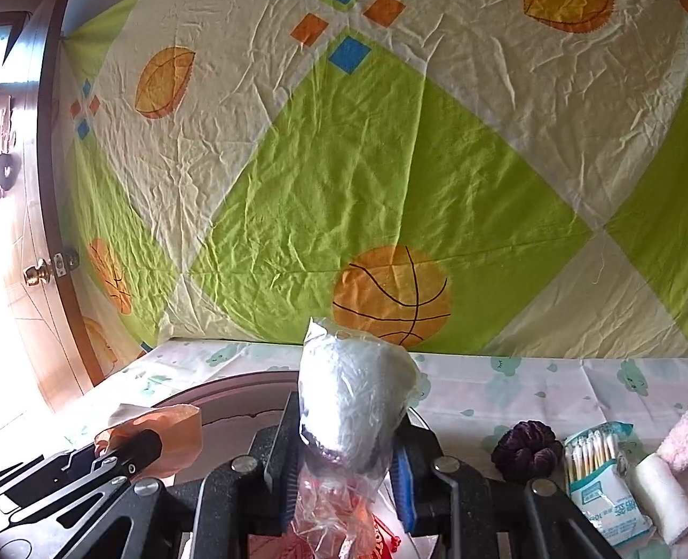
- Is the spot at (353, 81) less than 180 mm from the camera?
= no
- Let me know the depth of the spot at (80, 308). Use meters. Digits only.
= 0.623
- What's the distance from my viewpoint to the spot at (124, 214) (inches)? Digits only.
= 19.0
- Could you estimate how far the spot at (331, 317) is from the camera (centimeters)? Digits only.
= 41.8
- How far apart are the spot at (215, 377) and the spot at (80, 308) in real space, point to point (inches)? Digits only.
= 20.7
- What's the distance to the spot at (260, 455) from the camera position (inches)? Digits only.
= 3.2
